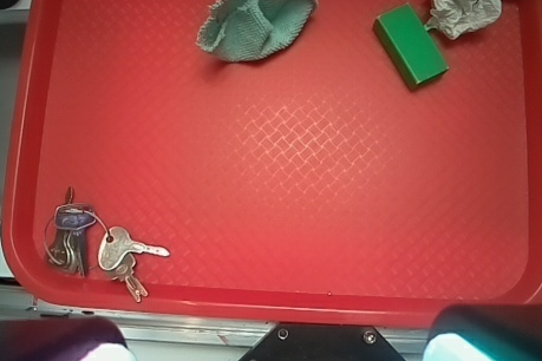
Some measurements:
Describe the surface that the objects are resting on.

a red textured plastic tray

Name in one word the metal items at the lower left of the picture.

keys

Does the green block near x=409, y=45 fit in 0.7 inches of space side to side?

no

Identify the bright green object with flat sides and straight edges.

It is a green rectangular block.

